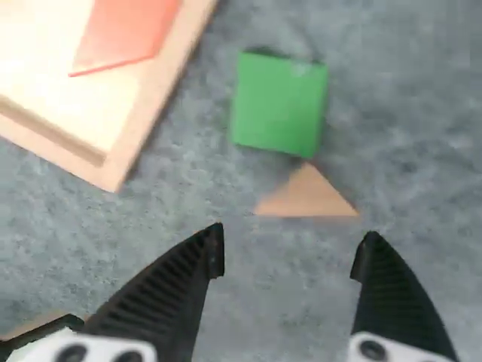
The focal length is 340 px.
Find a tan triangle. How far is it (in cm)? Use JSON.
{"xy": [307, 196], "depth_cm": 15.2}
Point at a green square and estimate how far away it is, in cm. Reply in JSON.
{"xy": [279, 102], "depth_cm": 13.6}
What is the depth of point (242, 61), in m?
0.130
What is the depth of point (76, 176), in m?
0.161
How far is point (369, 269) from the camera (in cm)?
10.2
